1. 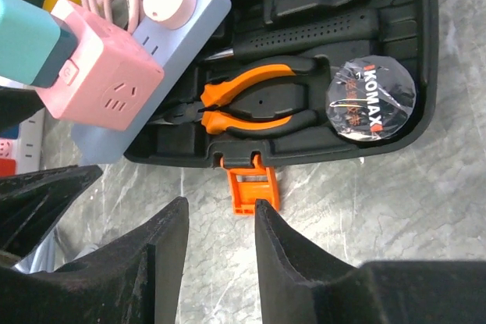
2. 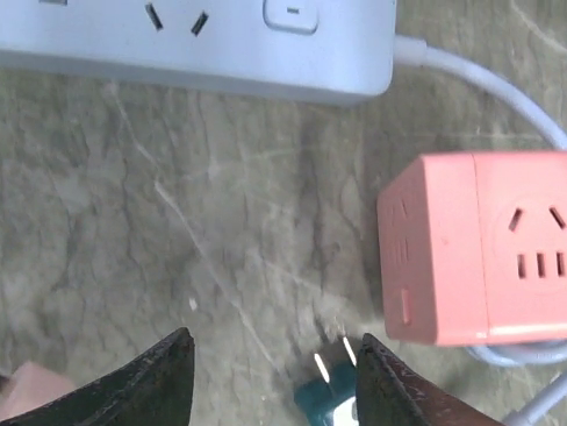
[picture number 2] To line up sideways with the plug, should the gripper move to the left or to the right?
Right.

